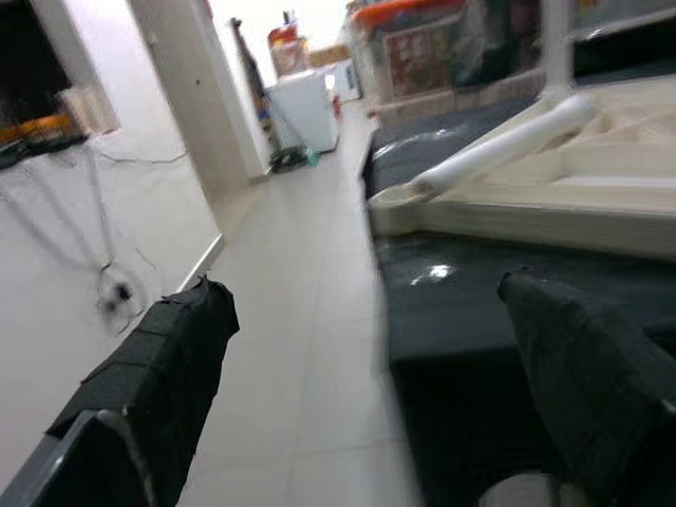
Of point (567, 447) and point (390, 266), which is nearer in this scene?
point (567, 447)

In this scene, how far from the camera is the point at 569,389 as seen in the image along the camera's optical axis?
0.076m

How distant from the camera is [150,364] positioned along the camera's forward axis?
2.65 inches

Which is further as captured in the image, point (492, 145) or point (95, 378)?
point (492, 145)

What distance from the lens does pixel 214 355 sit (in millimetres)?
92

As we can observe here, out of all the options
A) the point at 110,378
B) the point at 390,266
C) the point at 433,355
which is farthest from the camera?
the point at 390,266

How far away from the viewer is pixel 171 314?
0.080 metres

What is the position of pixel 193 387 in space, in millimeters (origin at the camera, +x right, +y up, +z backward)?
(-27, -25, -80)

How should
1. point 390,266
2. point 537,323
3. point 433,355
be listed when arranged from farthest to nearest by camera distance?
point 390,266
point 433,355
point 537,323

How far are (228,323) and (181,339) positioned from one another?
25mm

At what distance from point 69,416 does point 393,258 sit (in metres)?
0.341

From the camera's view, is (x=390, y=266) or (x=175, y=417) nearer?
(x=175, y=417)

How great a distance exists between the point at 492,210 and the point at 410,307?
0.112 m

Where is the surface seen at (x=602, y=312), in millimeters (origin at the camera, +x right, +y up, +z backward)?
(45, -10, -73)

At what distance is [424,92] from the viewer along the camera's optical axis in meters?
1.300

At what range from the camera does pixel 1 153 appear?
1.249 m

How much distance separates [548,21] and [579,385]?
2.664 feet

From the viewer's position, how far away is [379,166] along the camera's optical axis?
71.7 cm

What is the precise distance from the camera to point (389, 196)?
0.420m

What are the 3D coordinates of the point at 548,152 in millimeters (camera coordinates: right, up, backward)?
(219, 106, -456)

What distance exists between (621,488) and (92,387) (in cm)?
8.2

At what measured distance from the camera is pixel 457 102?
1.278 m
